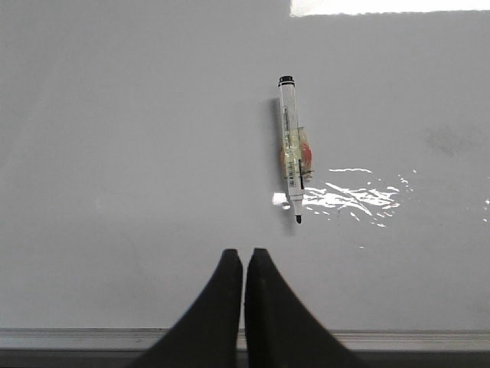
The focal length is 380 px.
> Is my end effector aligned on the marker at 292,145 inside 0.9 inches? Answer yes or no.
No
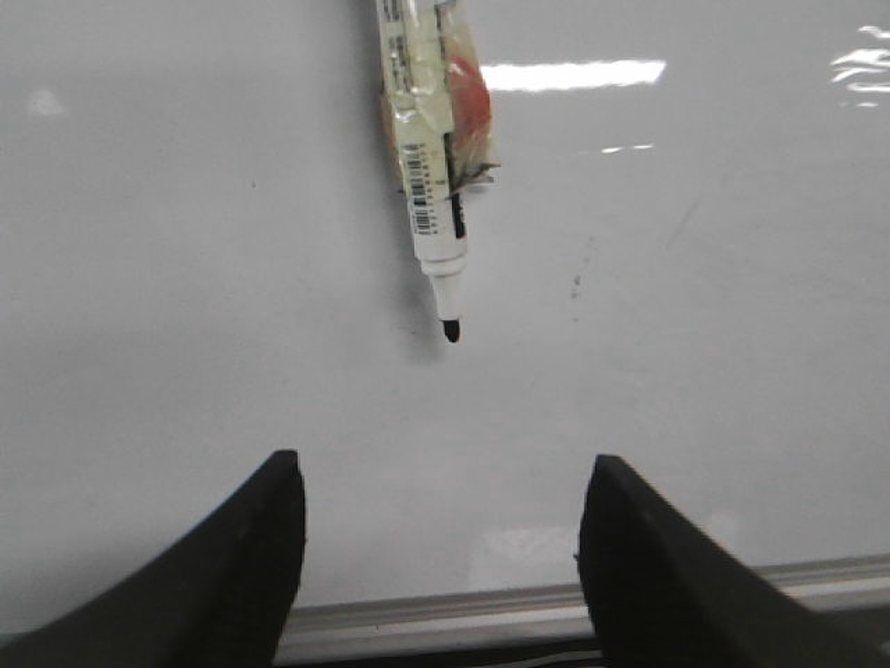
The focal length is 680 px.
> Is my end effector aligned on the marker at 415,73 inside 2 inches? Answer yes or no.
No
